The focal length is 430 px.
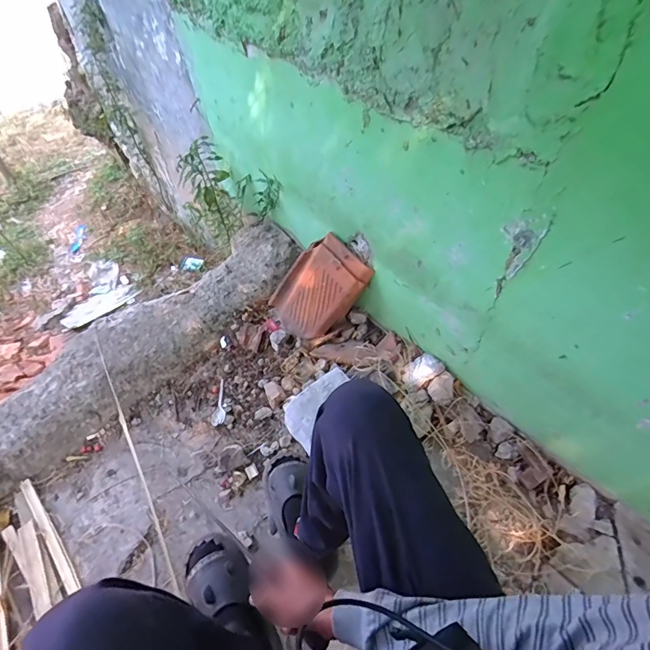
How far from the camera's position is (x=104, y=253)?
2.413m

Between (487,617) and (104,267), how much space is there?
94.73 inches

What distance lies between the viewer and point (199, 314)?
1343 millimetres

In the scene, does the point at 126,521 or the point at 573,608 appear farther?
the point at 126,521

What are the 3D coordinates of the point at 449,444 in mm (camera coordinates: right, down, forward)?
(314, 302, 1079)

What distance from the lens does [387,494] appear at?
541 millimetres

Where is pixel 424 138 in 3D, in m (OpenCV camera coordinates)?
(0.191, -0.357, 0.819)

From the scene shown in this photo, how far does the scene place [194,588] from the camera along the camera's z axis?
2.597 ft

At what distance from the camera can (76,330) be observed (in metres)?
1.963

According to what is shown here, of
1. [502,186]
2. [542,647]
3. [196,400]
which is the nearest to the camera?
[542,647]

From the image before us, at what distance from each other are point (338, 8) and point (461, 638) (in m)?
1.017

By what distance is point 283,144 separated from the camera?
121.9cm

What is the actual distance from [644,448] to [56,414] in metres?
1.356

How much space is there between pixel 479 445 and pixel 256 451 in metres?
0.567

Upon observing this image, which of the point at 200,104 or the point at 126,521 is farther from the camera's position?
the point at 200,104

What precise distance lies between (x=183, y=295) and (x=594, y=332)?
1.148m

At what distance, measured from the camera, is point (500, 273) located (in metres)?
0.848

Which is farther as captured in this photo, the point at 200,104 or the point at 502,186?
the point at 200,104

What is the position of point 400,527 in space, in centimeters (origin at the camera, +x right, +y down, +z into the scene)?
(9.4, 25.2, 53.2)

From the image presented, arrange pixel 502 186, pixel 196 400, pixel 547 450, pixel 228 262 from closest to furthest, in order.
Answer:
pixel 502 186 → pixel 547 450 → pixel 196 400 → pixel 228 262

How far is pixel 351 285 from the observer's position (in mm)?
1205

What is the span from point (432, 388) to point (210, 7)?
1184 millimetres

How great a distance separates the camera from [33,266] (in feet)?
8.000
